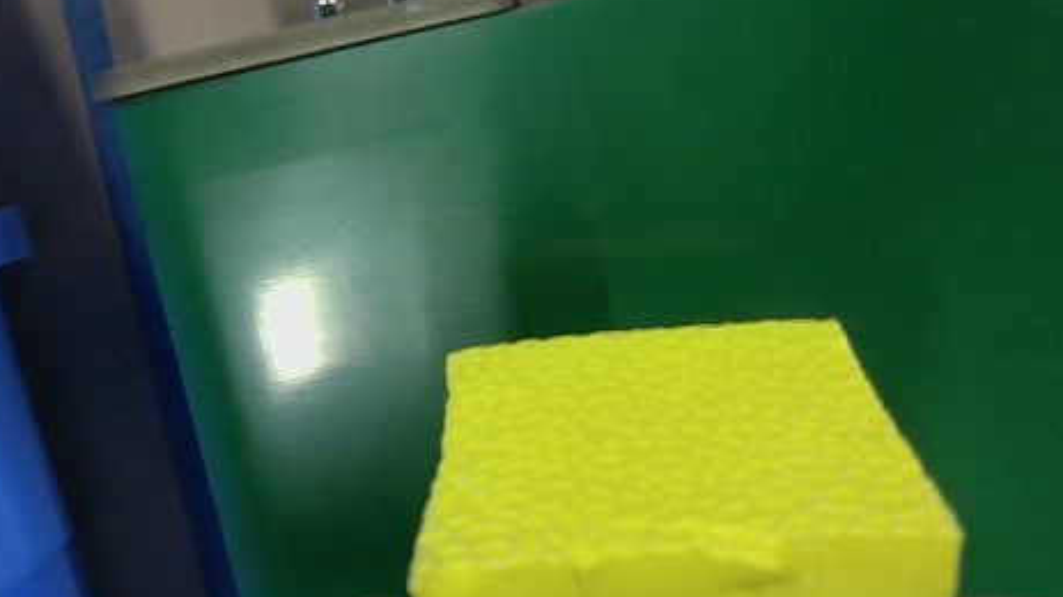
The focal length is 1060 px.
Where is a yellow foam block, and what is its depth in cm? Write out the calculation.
Location: (687, 522)
Opposite edges: (423, 518), (953, 518)
Apparent size = 953 - 423 = 530 px
Real size ≈ 5.7 cm
Distance = focal length · real size / apparent size = 1060 · 5.7 / 530 = 11.4 cm
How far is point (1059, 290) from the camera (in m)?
0.186
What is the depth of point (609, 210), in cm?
18.8
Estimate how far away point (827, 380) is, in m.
0.139
